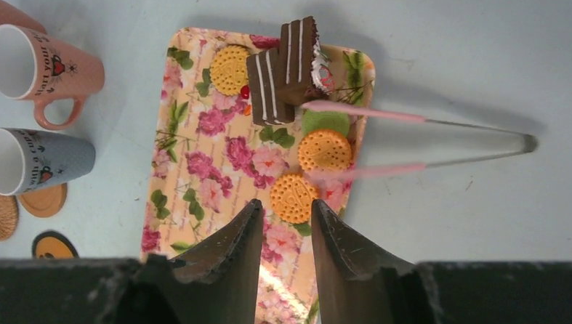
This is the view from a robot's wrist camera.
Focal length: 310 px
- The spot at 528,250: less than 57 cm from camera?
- Yes.
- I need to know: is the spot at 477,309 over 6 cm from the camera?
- No.
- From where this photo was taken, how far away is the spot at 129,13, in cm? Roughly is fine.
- 36 cm.
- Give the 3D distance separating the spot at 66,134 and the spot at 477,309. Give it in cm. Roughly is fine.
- 48 cm.
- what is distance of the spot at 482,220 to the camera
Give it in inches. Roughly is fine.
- 10 in.
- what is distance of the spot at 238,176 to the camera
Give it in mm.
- 324 mm.
